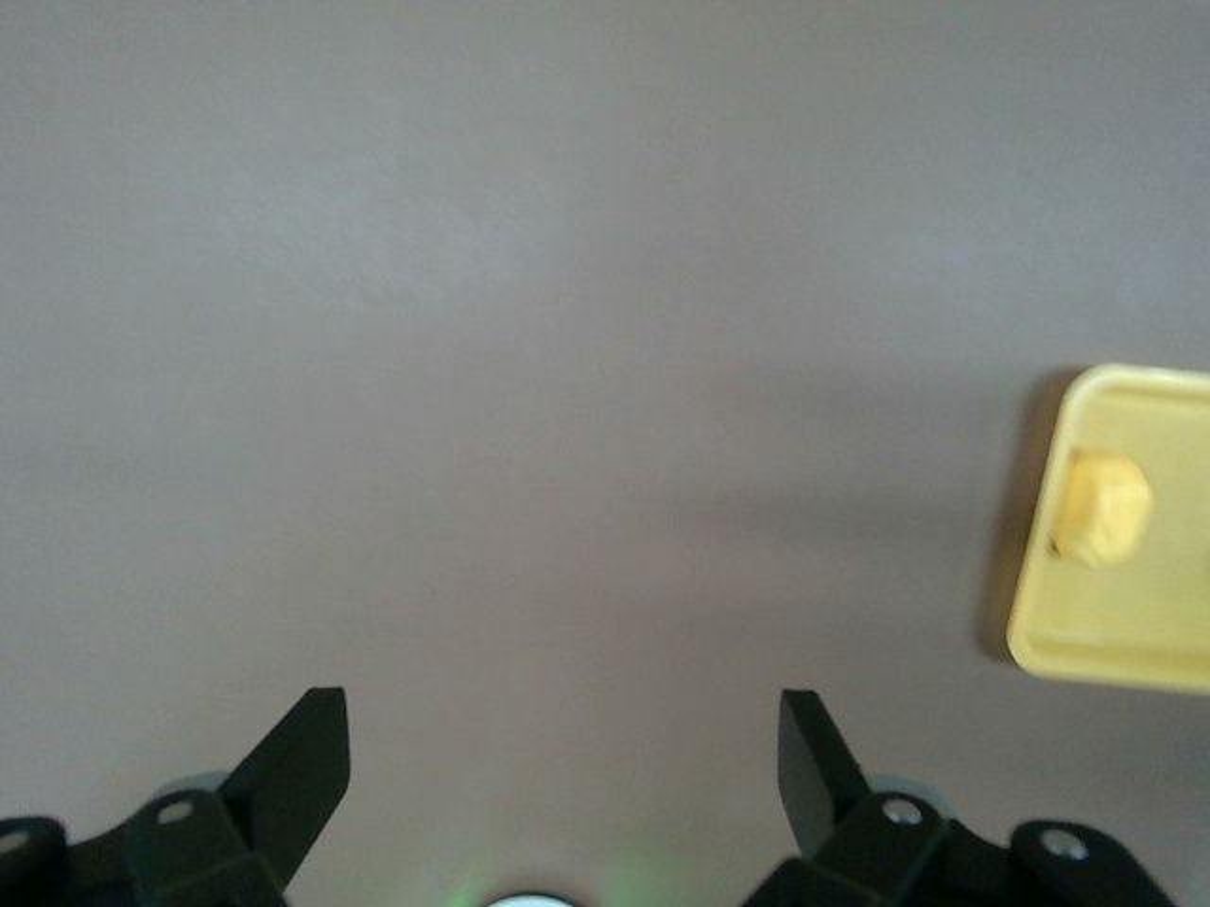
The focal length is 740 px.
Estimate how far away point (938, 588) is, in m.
0.627
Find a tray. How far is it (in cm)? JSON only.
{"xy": [1112, 654], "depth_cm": 62.9}
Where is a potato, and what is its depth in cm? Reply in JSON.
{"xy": [1101, 511], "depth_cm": 58.4}
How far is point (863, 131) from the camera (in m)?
0.554
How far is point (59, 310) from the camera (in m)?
0.599
